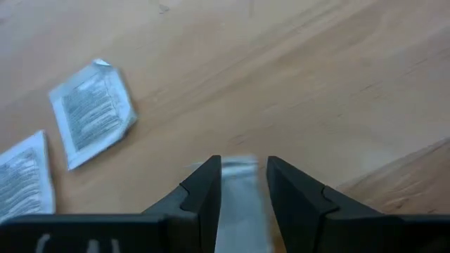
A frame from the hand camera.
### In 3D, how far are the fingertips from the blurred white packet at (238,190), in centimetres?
1.1 cm

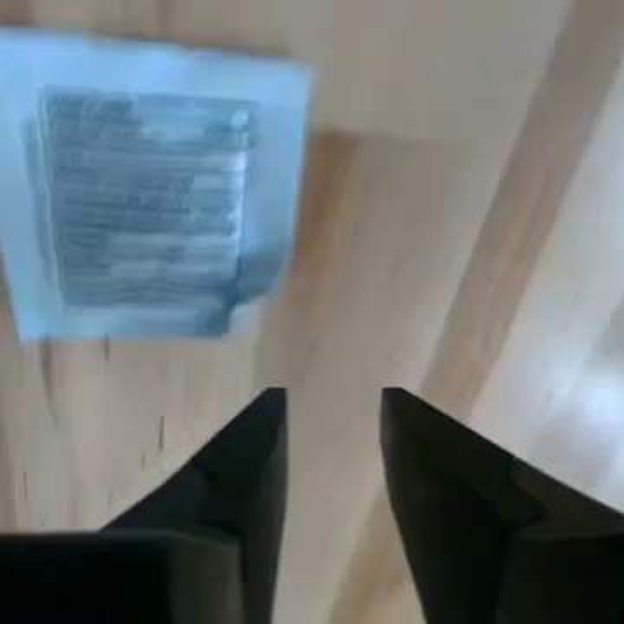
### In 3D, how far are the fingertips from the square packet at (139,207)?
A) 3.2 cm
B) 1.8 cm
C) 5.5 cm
C

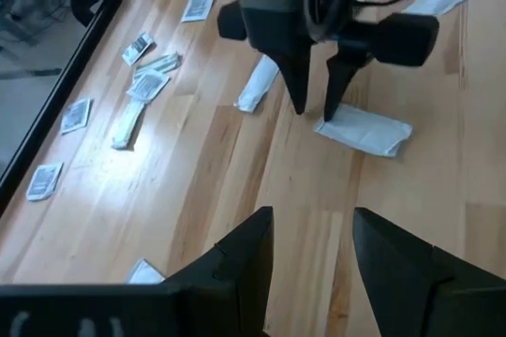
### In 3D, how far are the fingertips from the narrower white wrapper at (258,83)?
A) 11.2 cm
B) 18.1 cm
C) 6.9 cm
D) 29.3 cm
D

